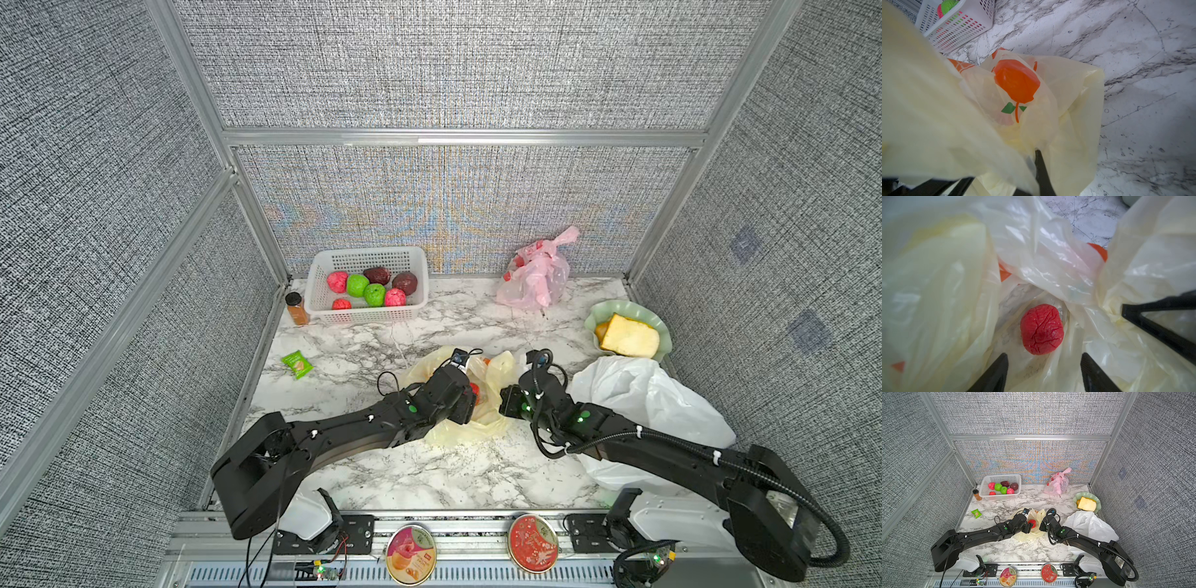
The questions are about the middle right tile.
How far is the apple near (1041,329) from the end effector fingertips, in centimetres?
approx. 4.6 cm
